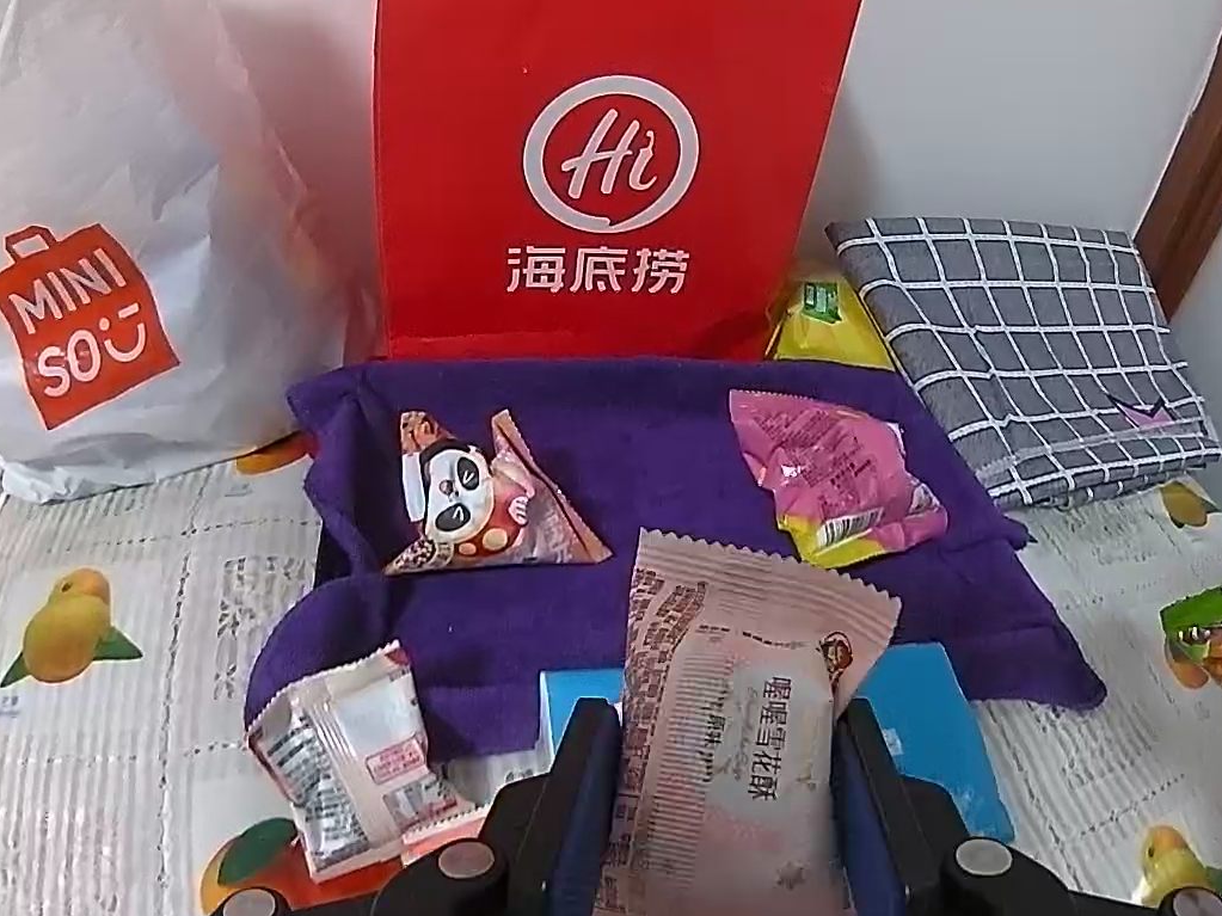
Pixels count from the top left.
> how wide is the pink panda snack packet seen at (849, 504), more than 5cm? True or false?
true
> Taking depth into account, what's the distance between the pink panda snack packet seen at (849, 504) and the purple cloth bag seen at (637, 440)?
12.8cm
